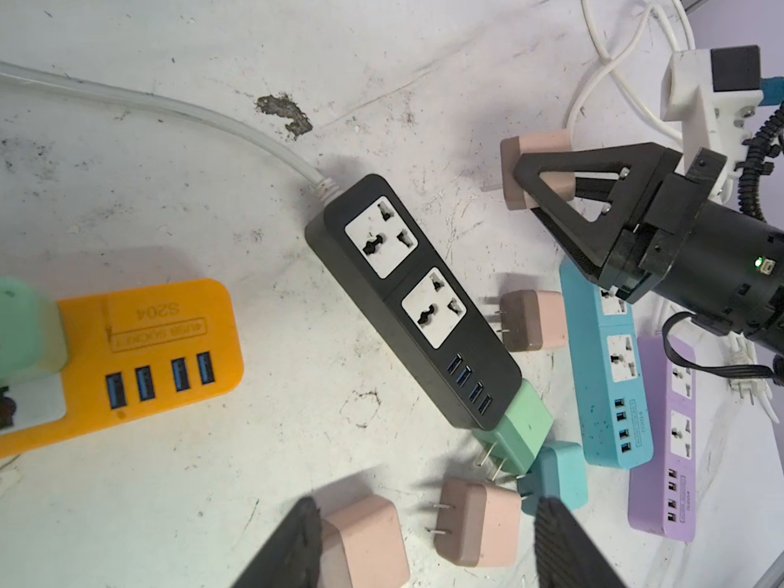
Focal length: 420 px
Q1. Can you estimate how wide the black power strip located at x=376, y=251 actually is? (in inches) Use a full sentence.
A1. The true width of the black power strip located at x=376, y=251 is 2.2 in.

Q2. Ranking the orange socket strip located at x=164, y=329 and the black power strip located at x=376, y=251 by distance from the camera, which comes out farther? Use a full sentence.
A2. From the camera's viewpoint, the farther of the orange socket strip located at x=164, y=329 and the black power strip located at x=376, y=251 is the black power strip.

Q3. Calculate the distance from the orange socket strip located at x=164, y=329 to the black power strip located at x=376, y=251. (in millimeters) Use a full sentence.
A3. Going straight from the orange socket strip located at x=164, y=329 to the black power strip located at x=376, y=251 covers 107 mm.

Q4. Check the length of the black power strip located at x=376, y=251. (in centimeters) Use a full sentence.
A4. Physically, the black power strip located at x=376, y=251 is about 15.9 cm in length.

